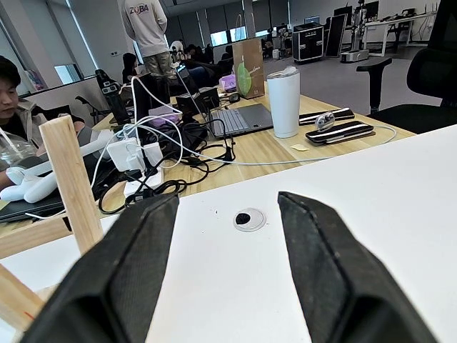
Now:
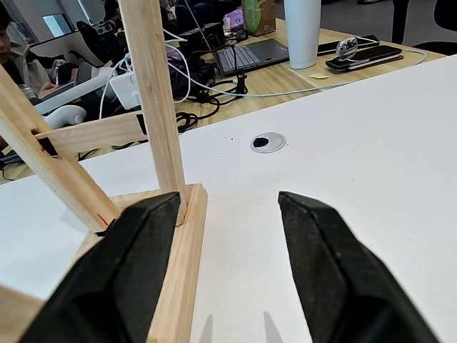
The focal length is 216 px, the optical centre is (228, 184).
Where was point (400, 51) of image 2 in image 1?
[372, 127]
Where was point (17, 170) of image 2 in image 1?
[5, 230]
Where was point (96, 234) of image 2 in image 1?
hidden
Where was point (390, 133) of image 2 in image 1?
[361, 219]
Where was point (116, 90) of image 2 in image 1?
[111, 155]
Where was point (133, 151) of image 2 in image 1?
hidden
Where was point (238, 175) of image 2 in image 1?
[219, 257]
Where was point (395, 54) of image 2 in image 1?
[368, 130]
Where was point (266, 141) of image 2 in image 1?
[248, 217]
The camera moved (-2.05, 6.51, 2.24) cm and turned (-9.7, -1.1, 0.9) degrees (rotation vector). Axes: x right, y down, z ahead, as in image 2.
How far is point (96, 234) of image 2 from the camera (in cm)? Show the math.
In image 1: hidden, so can't triangulate
Depth ≈ 25.4 cm
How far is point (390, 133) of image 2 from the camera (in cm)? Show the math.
In image 1: (361, 219)
Lens distortion: small
Without the rotation = (361, 219) rotated by (9.7, 1.1, -0.9) degrees = (365, 180)
Parallax in y = 180 - 133 = 47 px
Pixels from centre = 180 - 184 = -4 px
Depth = (focal length × move down - pixels from centre × move ahead) / parallax = (216 × 6.51 - (-4) × 2.24) / 47 = (1406.16 - (-8.96)) / 47 = 1415.12 / 47 = 30.1 cm
